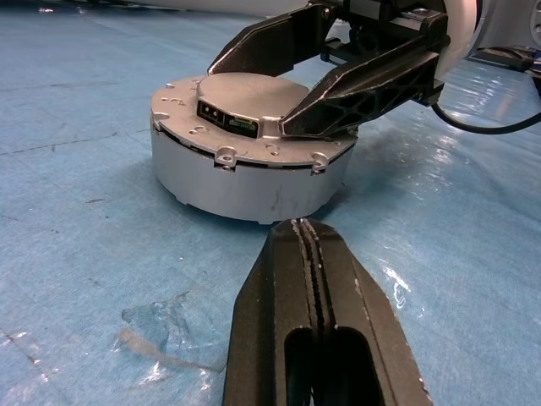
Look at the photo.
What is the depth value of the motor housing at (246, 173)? 12.1 centimetres
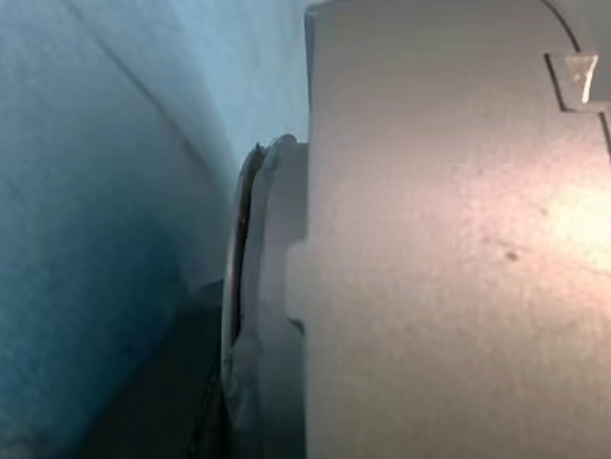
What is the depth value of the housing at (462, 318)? 5.8 centimetres
